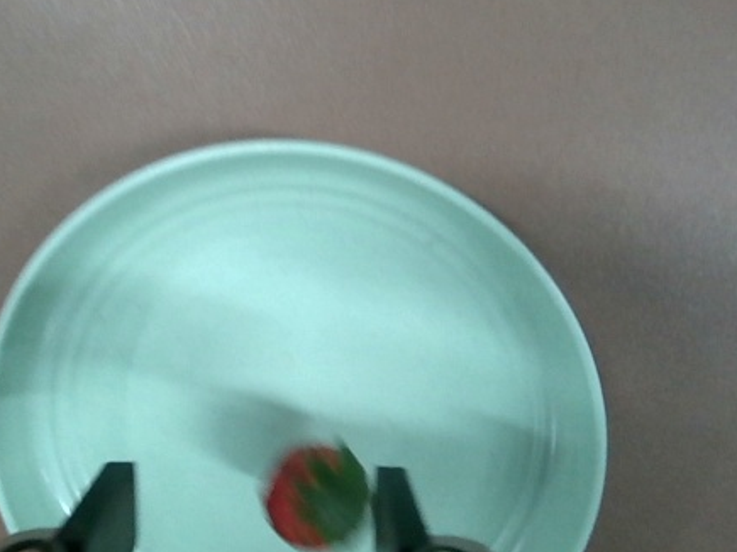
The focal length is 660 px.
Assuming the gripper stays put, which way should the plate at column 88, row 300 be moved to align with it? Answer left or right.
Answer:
right
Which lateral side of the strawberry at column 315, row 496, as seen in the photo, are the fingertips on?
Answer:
left
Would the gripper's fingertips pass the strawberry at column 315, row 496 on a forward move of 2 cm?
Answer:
no
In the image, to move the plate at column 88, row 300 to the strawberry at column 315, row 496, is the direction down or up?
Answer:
down
